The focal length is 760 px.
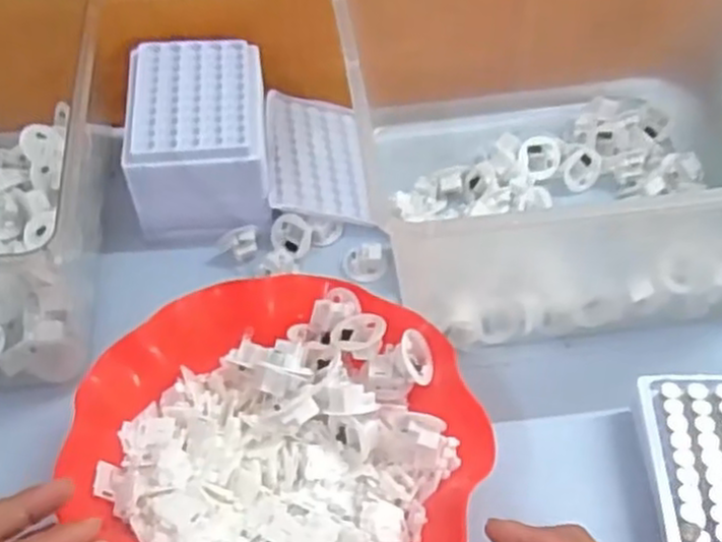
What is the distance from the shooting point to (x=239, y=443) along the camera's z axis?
0.414 metres

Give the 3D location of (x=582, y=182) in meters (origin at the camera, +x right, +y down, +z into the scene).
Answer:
(0.173, -0.064, 0.612)

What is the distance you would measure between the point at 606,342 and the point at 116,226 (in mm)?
368

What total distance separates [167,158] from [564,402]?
315 millimetres

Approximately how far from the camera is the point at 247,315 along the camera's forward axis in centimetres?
47.7

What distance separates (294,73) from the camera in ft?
2.192

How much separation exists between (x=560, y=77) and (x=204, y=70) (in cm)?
30.0

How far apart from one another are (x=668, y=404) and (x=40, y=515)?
356 millimetres

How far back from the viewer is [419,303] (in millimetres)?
498

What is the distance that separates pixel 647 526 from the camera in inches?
16.68

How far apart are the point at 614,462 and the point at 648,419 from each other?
38mm

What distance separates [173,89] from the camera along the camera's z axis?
1.909 ft

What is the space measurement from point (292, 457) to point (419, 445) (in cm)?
7.3

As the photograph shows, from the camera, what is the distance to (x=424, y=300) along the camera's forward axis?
1.641 ft

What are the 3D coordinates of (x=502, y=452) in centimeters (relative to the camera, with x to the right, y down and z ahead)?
(9.0, 11.7, 47.0)

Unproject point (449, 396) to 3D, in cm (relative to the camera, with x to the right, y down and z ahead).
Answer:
(5.1, 7.3, 42.7)

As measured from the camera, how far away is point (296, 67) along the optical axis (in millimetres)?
665

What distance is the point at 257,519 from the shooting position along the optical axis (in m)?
0.404
